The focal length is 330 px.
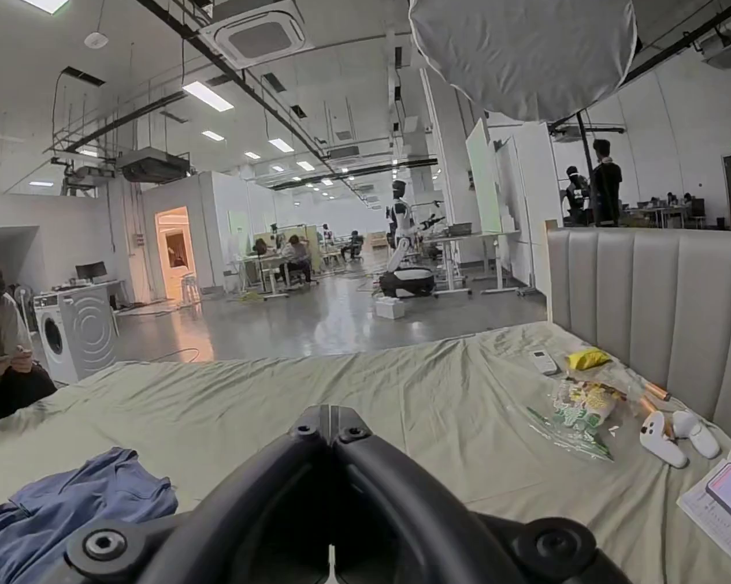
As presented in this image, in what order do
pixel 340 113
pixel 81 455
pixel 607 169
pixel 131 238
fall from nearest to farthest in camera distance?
pixel 81 455 < pixel 607 169 < pixel 131 238 < pixel 340 113

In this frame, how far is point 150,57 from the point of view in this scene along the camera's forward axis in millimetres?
4396

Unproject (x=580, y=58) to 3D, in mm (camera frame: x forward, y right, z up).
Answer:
(782, 774, 777)

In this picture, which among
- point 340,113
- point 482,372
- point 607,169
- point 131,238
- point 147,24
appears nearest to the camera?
point 482,372

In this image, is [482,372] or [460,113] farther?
[460,113]

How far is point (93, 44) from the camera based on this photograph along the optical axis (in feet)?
5.941

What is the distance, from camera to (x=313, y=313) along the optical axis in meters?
4.295

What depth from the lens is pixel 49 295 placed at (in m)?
1.895

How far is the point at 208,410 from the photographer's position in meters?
0.828

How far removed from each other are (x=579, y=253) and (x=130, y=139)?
9.501 meters

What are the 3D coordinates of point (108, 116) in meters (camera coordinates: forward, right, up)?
(5.697, -6.402, 4.399)

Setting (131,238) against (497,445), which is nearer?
(497,445)

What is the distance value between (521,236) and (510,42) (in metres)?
3.130

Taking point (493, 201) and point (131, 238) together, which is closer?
point (493, 201)

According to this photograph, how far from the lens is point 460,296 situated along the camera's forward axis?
13.103 feet

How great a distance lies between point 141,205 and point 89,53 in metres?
4.245

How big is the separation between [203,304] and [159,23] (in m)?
5.607

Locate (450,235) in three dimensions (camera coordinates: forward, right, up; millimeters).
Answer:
(4317, 1160, 748)

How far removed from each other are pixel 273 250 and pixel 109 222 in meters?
4.764

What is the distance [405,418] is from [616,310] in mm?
622

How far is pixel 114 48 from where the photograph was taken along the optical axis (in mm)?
3702

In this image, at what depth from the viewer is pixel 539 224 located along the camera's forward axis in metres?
2.960

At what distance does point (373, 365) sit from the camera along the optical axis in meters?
1.077
